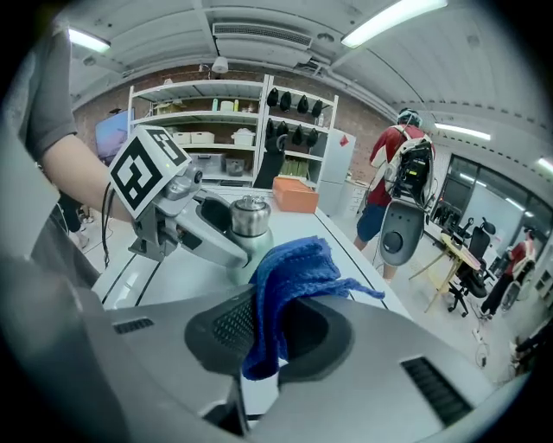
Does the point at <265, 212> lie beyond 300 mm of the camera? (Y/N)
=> N
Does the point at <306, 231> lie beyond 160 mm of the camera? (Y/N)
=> Y
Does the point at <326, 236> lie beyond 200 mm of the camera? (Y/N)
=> Y
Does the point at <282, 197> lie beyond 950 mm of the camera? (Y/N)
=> N
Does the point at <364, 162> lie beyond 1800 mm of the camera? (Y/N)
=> Y
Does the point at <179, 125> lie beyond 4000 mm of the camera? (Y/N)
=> N
